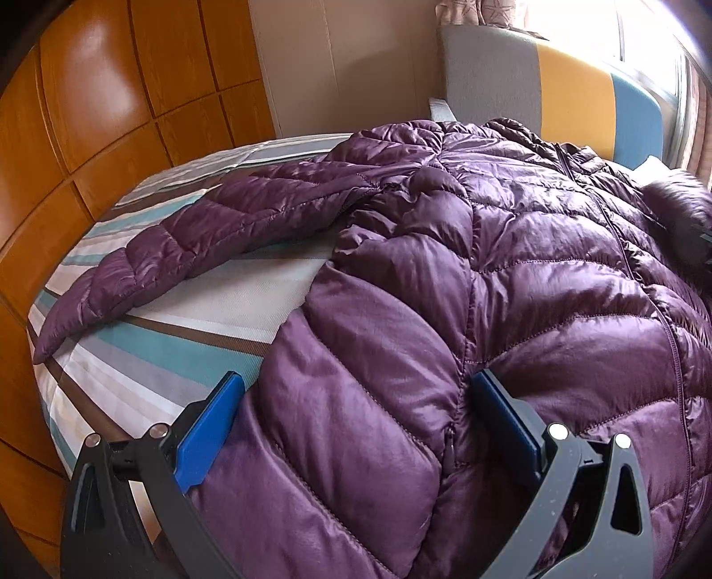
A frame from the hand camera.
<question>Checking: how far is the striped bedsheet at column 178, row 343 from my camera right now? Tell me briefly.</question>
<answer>Maybe 5.6 inches.</answer>
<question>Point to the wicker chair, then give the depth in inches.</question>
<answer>I'd need a view that shows the wicker chair, and this one doesn't.</answer>
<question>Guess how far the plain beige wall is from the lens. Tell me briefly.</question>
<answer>36.6 inches or so.</answer>
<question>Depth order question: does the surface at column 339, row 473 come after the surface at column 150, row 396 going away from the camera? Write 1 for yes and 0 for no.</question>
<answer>0</answer>
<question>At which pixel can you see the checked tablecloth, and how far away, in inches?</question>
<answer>I can't tell, because I don't see any checked tablecloth.</answer>
